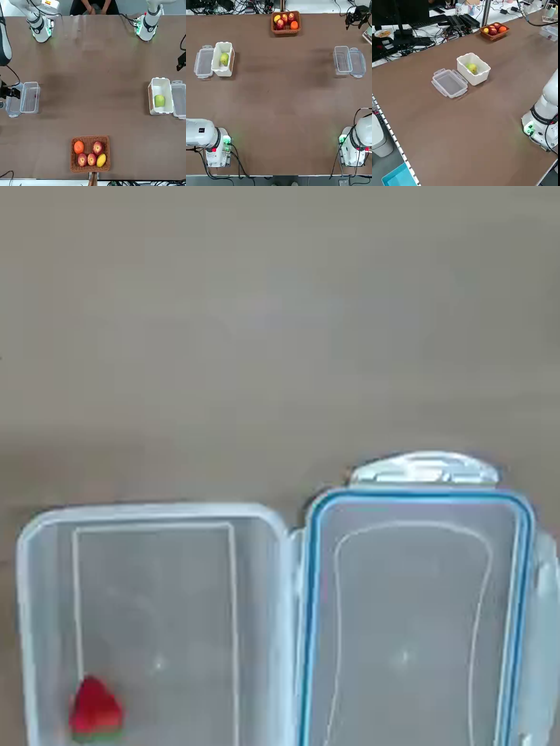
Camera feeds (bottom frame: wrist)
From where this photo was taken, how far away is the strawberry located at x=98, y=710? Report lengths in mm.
394 mm.

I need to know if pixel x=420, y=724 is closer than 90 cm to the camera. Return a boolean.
True

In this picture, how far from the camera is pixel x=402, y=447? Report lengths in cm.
42.0 cm.

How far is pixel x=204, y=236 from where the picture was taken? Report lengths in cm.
39.0 cm.

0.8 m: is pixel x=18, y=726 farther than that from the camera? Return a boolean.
False

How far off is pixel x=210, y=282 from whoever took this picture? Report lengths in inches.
15.4 in.

